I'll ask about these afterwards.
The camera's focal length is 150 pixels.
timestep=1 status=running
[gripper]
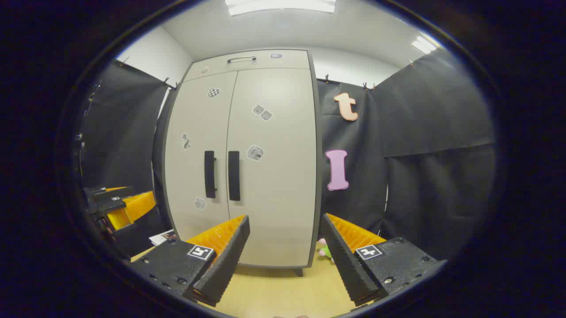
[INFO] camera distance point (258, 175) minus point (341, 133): -57.4 centimeters
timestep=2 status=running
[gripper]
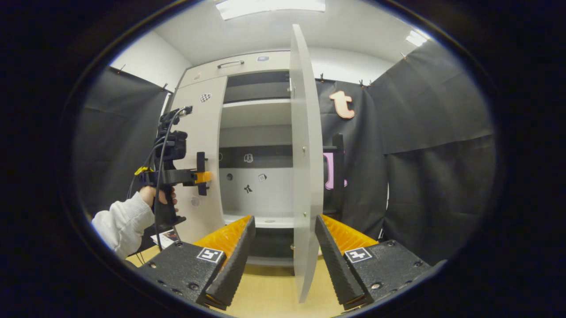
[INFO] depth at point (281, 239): 54.6 centimeters
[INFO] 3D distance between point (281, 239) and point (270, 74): 78.2 centimeters
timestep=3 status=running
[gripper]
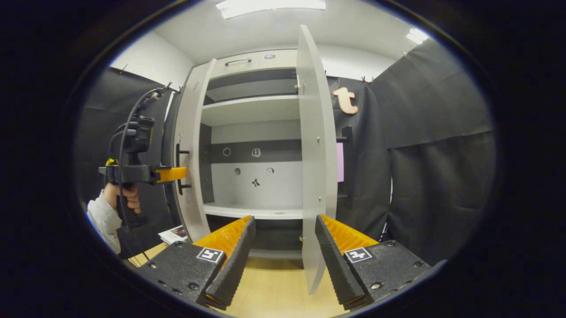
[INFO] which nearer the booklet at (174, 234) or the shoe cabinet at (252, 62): the shoe cabinet
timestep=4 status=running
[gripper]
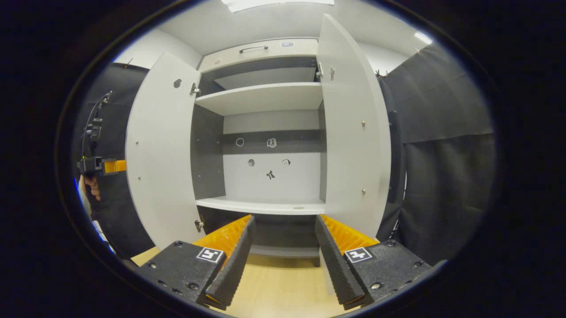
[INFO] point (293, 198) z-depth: 69.7 centimeters
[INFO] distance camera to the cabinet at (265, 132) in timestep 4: 68.0 centimeters
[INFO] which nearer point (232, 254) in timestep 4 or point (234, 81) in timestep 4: point (232, 254) in timestep 4
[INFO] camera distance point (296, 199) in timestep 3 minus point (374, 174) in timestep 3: -21.2 centimeters
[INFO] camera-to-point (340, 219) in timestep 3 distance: 96.0 centimeters
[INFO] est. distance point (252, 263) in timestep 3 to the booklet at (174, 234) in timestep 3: 46.6 centimeters
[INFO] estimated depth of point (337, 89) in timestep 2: 98.5 centimeters
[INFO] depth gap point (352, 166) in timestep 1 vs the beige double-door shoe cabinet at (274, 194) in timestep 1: 55.8 centimeters
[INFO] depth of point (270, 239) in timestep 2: 54.8 centimeters
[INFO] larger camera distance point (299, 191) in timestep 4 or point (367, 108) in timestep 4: point (299, 191) in timestep 4
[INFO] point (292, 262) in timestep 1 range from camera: 38.6 centimeters
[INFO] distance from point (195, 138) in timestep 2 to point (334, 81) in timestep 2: 118.4 centimeters
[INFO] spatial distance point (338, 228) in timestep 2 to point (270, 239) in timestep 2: 55.2 centimeters
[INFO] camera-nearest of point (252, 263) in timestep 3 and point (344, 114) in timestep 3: point (252, 263) in timestep 3
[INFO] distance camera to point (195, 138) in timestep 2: 40.3 centimeters
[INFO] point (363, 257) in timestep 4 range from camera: 5.7 centimeters
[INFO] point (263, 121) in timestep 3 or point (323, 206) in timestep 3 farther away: point (263, 121) in timestep 3
